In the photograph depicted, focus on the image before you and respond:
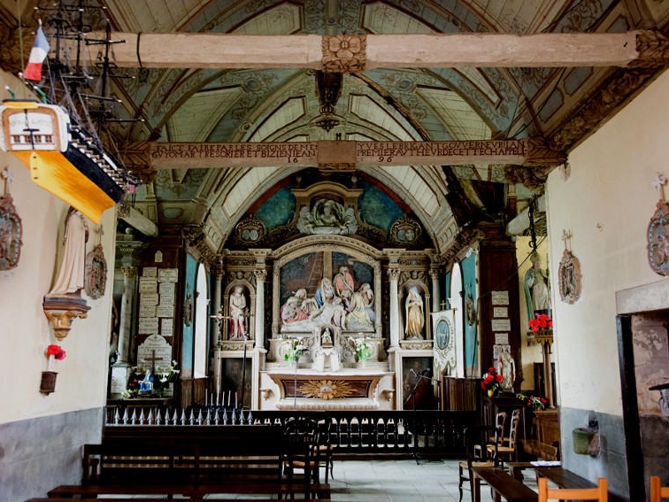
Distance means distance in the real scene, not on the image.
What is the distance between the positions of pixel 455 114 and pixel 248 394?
8776 millimetres

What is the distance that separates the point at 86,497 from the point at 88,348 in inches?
65.5

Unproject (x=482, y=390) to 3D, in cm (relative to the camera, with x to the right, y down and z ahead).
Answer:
(278, 261, 1197)

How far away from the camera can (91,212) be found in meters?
5.21

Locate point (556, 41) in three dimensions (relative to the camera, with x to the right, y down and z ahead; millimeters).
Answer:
(1920, -1817, 5518)

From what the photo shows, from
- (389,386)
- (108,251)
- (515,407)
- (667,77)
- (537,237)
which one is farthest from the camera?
(389,386)

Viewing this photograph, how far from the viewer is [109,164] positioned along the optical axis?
4.90 m

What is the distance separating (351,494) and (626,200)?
471cm

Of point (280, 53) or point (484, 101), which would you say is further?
point (484, 101)

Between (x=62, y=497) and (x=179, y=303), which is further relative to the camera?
(x=179, y=303)

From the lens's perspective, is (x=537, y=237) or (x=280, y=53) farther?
(x=537, y=237)

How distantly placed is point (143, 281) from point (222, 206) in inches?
120

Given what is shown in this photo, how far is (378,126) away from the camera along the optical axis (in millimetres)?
14493

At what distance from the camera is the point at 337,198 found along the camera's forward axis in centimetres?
1700

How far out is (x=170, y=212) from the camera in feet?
42.1

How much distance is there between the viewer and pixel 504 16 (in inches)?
300

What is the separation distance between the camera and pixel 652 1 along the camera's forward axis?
18.0 ft

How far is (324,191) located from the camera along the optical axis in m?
16.9

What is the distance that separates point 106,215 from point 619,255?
5.84 m

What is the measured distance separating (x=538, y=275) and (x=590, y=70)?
19.5ft

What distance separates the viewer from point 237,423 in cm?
1018

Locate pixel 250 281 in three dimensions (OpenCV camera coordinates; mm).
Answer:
(-2157, 776, 16484)

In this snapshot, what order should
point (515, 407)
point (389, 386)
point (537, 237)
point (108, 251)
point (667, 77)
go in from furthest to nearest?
point (389, 386)
point (537, 237)
point (515, 407)
point (108, 251)
point (667, 77)
